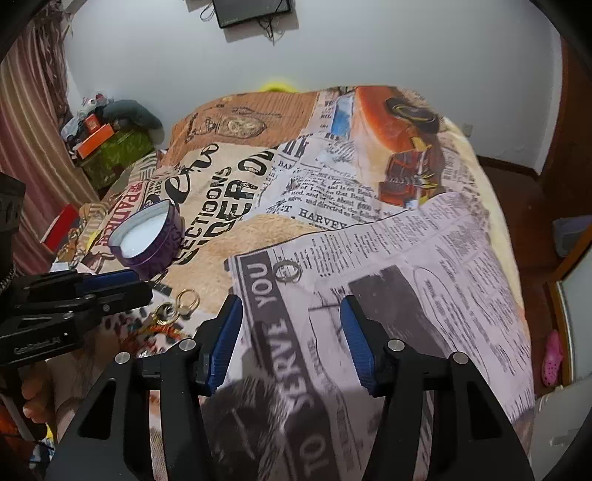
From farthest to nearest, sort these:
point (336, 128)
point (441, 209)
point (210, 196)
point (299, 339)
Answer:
point (336, 128)
point (210, 196)
point (441, 209)
point (299, 339)

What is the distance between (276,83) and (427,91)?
89.0cm

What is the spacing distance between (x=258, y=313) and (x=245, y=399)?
0.199 feet

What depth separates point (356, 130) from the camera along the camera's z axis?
1.571ft

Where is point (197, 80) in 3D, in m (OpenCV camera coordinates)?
(-0.569, -1.024, 1.075)

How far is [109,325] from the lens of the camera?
0.462 ft

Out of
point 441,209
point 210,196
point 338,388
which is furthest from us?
point 210,196

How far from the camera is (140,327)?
0.142m

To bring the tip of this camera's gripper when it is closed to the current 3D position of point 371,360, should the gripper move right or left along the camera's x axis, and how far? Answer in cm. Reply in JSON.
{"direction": "right", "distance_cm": 2.9}

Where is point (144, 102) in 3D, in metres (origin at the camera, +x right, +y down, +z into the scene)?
(-1.040, -1.029, 1.173)

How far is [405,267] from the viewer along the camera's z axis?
0.190 meters

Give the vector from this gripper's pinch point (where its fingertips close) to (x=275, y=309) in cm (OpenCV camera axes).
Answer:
(-1.0, 0.8, 2.4)

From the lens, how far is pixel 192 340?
7.5 centimetres

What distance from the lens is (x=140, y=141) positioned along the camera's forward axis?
4.284 ft

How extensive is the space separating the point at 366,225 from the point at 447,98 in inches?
54.43

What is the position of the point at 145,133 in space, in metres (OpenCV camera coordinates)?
(-1.087, -0.848, 1.334)

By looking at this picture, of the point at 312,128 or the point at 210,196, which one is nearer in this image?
the point at 210,196

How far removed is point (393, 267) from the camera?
0.191 metres

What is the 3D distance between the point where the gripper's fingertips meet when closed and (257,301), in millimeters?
39

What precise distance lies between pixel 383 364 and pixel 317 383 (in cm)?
6.1

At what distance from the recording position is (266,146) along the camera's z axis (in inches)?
15.47

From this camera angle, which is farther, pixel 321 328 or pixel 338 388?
pixel 321 328

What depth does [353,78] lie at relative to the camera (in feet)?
3.215

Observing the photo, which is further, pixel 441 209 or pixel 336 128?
pixel 336 128

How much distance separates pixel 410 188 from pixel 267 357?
0.839 ft

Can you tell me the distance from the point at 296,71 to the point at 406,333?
1.338 m

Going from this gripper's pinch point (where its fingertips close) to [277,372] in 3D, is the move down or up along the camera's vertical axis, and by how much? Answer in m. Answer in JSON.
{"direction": "down", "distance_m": 0.038}
